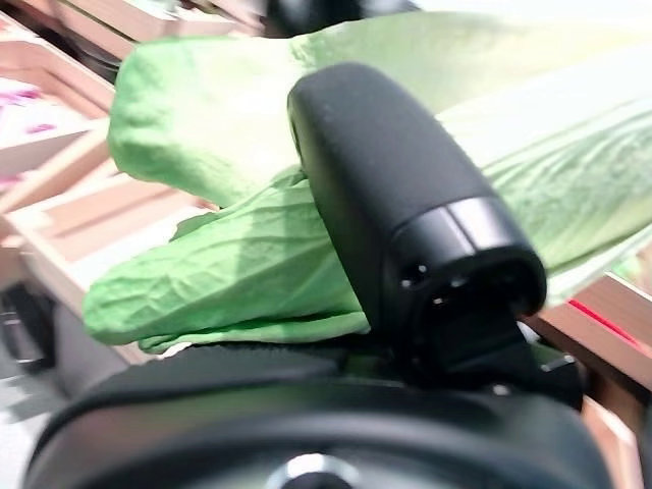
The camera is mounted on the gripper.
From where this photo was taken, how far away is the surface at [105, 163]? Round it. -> 58 centimeters
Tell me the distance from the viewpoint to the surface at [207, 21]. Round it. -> 68 centimeters
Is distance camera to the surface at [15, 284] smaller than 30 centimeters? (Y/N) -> N
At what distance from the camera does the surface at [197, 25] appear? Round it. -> 67 centimeters
